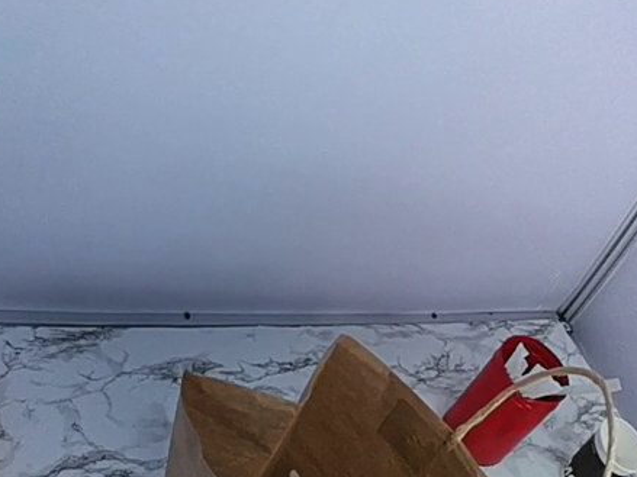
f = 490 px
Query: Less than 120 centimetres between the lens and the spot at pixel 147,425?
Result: yes
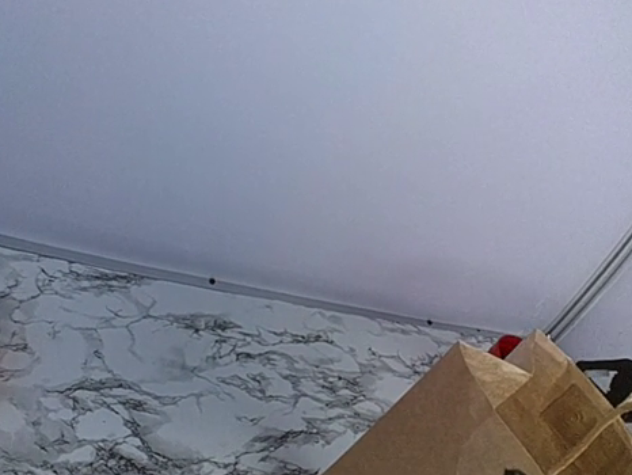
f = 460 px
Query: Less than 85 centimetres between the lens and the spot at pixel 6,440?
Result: yes
